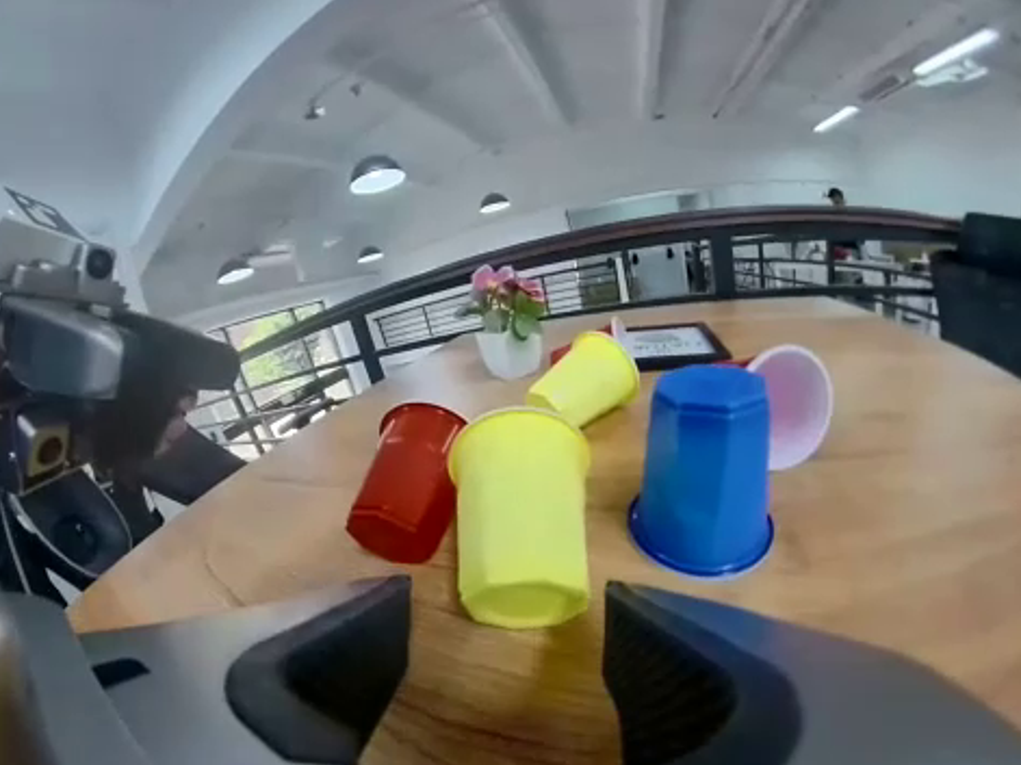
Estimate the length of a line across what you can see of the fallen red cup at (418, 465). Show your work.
True span ≈ 9.2 cm
Edges: (386, 557), (440, 406)
Apparent span = √((440 − 386)² + (557 − 406)²) = 160 px
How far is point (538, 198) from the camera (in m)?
4.896
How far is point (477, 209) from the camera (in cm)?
511.7
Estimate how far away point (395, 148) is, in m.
3.494
